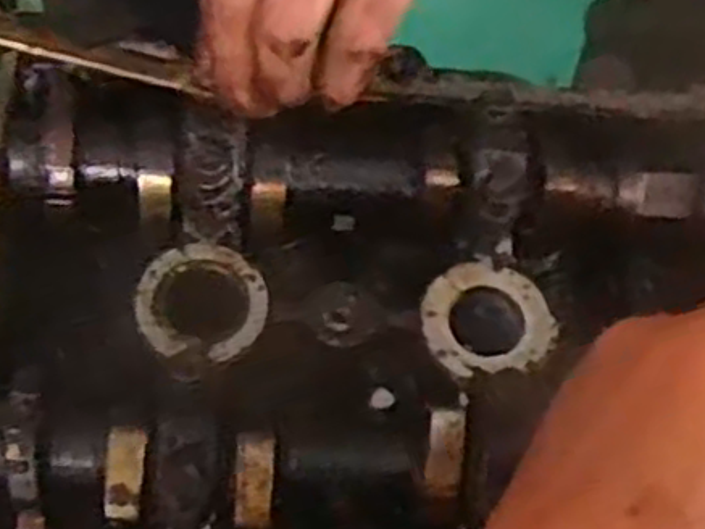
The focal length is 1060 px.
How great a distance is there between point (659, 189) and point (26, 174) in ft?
0.652

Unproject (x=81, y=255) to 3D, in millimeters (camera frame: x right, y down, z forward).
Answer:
(-83, -3, 321)

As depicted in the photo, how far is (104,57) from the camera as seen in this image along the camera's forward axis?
322mm

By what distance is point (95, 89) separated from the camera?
1.056 ft

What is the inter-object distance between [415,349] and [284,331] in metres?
0.041

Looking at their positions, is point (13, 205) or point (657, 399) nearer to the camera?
point (657, 399)

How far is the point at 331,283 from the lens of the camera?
1.102ft

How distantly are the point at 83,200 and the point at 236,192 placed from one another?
0.159 feet

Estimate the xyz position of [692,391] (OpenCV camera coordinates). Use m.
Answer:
(0.070, 0.027, 0.226)

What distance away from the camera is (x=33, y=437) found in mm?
282

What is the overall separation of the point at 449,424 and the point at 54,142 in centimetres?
14.5

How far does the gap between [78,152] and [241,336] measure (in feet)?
0.248

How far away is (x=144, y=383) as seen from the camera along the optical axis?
0.305 m

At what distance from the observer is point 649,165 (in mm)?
346

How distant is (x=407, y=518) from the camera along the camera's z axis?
321 millimetres

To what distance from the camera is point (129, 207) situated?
1.084 feet

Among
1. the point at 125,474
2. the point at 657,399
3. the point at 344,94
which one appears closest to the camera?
the point at 657,399

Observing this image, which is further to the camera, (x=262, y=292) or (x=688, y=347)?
(x=262, y=292)

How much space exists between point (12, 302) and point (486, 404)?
148mm

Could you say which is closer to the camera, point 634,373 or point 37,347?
point 634,373

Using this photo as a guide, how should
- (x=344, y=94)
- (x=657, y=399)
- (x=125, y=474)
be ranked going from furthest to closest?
(x=344, y=94) > (x=125, y=474) > (x=657, y=399)

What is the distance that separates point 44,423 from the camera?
0.937 ft

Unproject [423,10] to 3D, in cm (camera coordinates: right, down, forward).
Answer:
(4.8, -17.7, 77.6)
